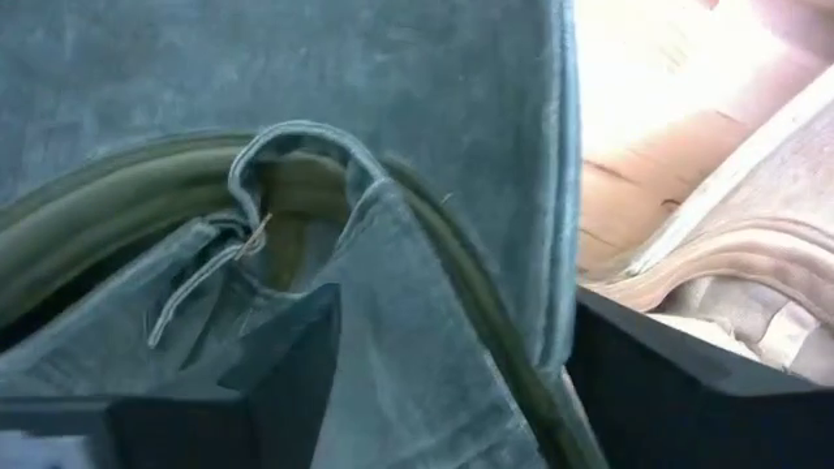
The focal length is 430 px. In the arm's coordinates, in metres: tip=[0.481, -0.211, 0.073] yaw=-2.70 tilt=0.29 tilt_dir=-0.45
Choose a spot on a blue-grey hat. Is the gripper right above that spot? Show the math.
Blue-grey hat: at (404, 313)
Where the gripper would land: (455, 305)
Gap right in the picture ≈ -0.012 m
Gap up in the picture ≈ -0.003 m
Picture right, in the arm's axes = (cos(yaw), sin(yaw)) = (cos(-2.70), sin(-2.70)) = (-0.904, -0.427)
Picture up, in the arm's axes = (-sin(yaw), cos(yaw)) = (0.427, -0.904)
Move = gap right * picture right + gap up * picture up = -0.012 * (-0.904, -0.427) + (-0.003) * (0.427, -0.904) = (0.010, 0.008) m
New position = tip + move = (0.481, -0.211) + (0.010, 0.008) = (0.491, -0.203) m
Distance to move = sqrt(0.010^2 + 0.008^2) = 0.013 m
Lined up (within 0.02 m)? 0.013 < 0.02, so yes
